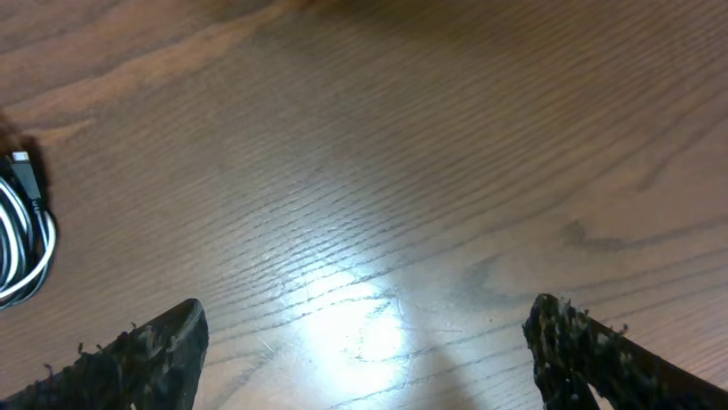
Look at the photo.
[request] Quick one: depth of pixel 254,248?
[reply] 24 centimetres
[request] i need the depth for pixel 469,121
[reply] 22 centimetres
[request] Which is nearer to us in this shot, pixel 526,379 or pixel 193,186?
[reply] pixel 193,186
